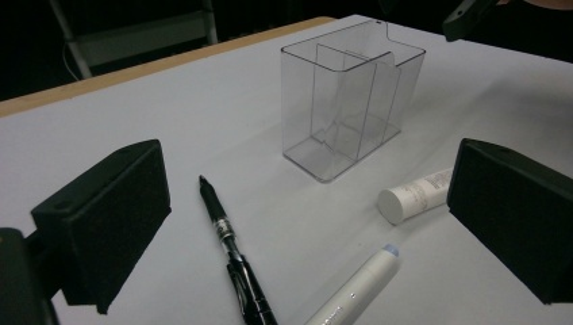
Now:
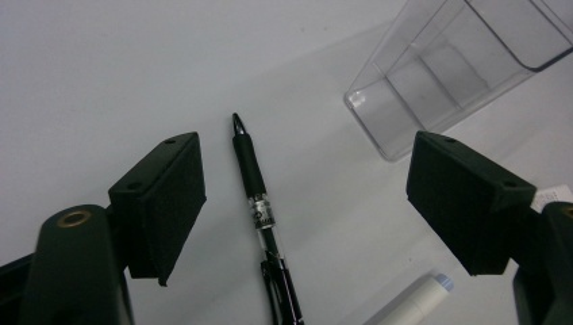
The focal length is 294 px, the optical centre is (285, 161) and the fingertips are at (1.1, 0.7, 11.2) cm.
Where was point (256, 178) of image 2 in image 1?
[218, 207]
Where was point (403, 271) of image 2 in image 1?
[355, 254]
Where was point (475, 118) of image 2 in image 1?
[389, 145]
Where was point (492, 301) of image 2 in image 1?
[436, 259]
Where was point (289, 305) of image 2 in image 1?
[249, 287]
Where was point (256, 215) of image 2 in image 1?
[218, 231]
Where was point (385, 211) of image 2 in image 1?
[330, 215]
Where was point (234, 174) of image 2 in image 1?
[202, 213]
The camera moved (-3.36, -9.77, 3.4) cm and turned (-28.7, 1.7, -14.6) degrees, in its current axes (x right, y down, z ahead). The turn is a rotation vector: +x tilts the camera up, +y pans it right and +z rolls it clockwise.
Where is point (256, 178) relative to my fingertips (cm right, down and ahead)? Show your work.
In image 1: (218, 207)
Lens distortion: small
With the camera's turn undone = (218, 207) rotated by (28.7, -1.7, 14.6) degrees = (214, 35)
Disparity in y = 35 - 178 = -143 px
Pixels from centre = 35 - 161 = -126 px
Depth = (focal length * move down - pixels from centre * move ahead) / disparity = (294 * (-9.77) - (-126) * 3.4) / (-143) = (-2872.38 - (-428.4)) / (-143) = -2443.98 / (-143) = 17.1 cm
Right of the camera = (x - centre x) * depth / focal length = (256 - 285) * 17.1 / 294 = -1.7 cm
Down from the camera = (y - centre y) * depth / focal length = (178 - 161) * 17.1 / 294 = 1.0 cm
Offset = (right, down, depth) - fingertips = (-1.7, 1.0, 17.1) - (1.1, 0.7, 11.2) = (-2.8, 0.3, 5.9) cm
If I closed now, would that point be between the fingertips? no
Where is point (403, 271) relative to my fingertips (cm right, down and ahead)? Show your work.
In image 1: (355, 254)
Lens distortion: small
With the camera's turn undone = (355, 254) rotated by (28.7, -1.7, 14.6) degrees = (337, 117)
Disparity in y = 117 - 271 = -154 px
Pixels from centre = 117 - 161 = -44 px
Depth = (focal length * move down - pixels from centre * move ahead) / disparity = (294 * (-9.77) - (-44) * 3.4) / (-154) = (-2872.38 - (-149.6)) / (-154) = -2722.78 / (-154) = 17.7 cm
Right of the camera = (x - centre x) * depth / focal length = (403 - 285) * 17.7 / 294 = 7.1 cm
Down from the camera = (y - centre y) * depth / focal length = (271 - 161) * 17.7 / 294 = 6.6 cm
Offset = (right, down, depth) - fingertips = (7.1, 6.6, 17.7) - (1.1, 0.7, 11.2) = (6.0, 5.9, 6.5) cm
If I closed now, would that point be between the fingertips? no
